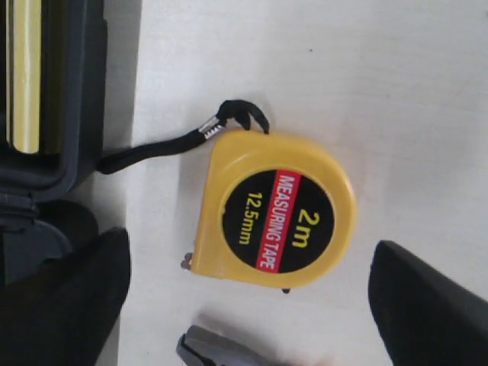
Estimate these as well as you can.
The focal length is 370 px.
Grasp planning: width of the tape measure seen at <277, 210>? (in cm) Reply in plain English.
Probably around 5.5 cm.
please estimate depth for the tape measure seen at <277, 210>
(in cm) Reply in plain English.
Maybe 13.5 cm.
